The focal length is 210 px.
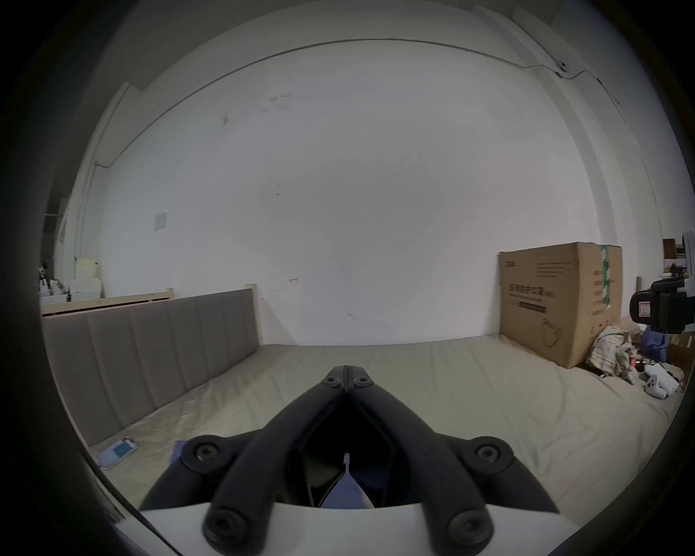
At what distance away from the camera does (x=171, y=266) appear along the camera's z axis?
1315 mm

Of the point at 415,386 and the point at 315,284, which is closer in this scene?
the point at 415,386

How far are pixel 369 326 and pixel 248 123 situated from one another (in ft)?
5.770

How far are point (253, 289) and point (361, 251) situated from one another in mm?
701

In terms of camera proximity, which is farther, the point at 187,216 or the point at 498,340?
the point at 187,216

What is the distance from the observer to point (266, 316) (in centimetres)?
121.7

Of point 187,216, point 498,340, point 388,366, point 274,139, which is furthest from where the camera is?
point 187,216

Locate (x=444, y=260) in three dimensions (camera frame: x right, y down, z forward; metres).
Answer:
(0.548, -0.104, 1.081)

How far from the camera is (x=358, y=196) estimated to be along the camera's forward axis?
44.28 inches

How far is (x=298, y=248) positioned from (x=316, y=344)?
0.585 metres

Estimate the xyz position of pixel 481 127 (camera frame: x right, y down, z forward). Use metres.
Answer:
(0.944, -1.070, 0.988)

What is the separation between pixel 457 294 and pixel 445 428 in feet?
2.726

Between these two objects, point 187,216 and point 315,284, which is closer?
point 315,284

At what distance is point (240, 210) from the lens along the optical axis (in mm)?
1218

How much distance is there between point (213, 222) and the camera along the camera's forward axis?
1248 millimetres

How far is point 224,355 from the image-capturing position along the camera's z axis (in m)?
0.816

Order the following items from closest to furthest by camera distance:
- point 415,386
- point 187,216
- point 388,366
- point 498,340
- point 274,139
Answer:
point 415,386
point 388,366
point 498,340
point 274,139
point 187,216

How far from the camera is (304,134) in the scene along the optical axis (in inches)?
45.25

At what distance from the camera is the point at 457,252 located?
1070mm

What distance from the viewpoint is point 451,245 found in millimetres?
1073

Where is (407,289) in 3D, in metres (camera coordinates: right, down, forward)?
(0.328, 0.059, 1.112)

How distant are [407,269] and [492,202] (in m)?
0.723

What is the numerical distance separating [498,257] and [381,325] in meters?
0.831
